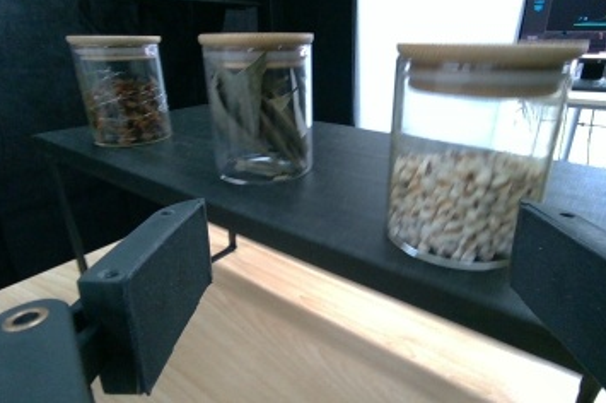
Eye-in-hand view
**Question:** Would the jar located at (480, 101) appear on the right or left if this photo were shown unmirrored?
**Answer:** Right.

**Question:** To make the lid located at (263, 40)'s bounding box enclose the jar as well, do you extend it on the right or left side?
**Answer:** Right.

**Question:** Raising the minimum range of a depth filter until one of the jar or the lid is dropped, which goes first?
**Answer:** The jar.

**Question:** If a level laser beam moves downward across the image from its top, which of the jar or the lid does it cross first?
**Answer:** The lid.

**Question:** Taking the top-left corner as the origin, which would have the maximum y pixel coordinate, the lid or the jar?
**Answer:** The jar.

